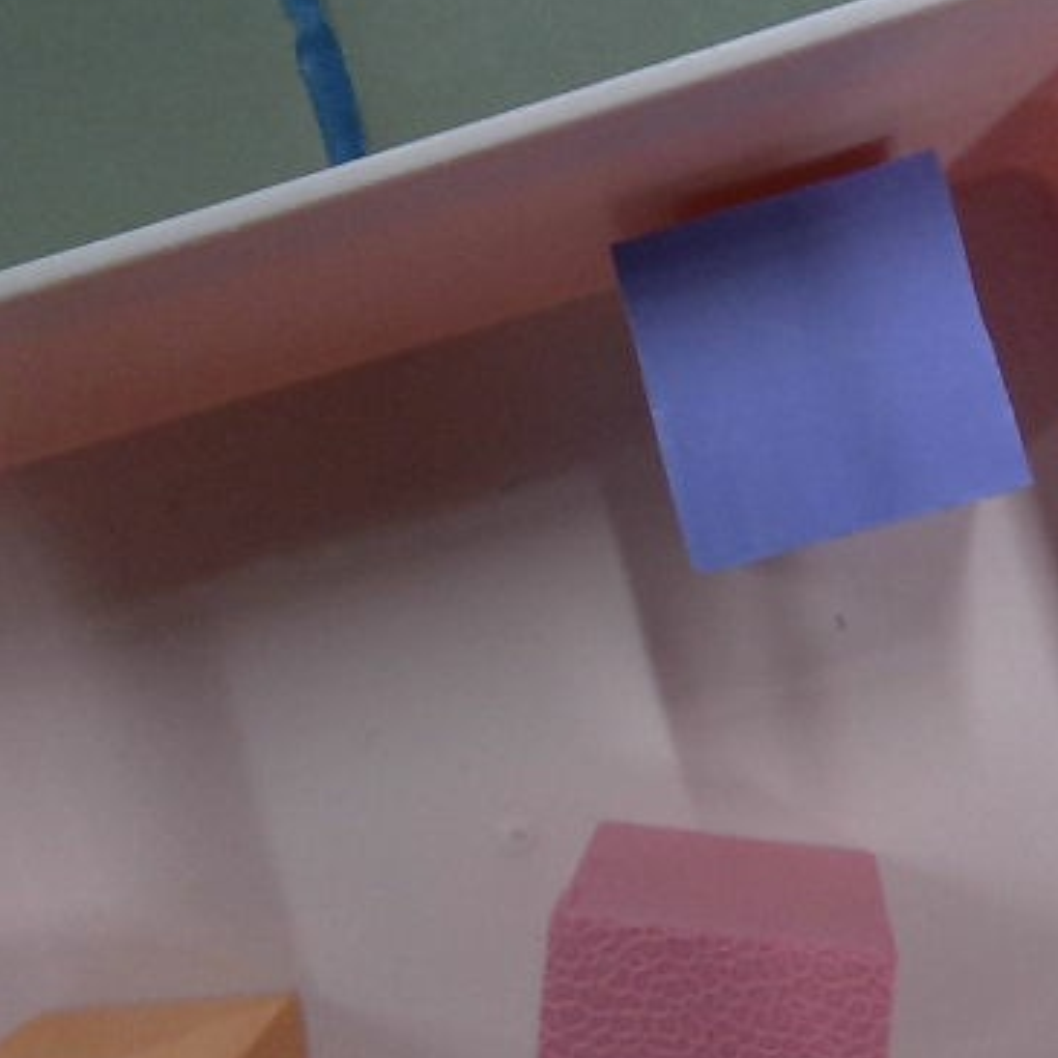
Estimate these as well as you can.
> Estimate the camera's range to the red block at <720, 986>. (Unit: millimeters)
~235 mm
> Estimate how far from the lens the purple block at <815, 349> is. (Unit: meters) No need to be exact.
~0.23 m
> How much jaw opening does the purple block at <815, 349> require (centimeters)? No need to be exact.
~6 cm
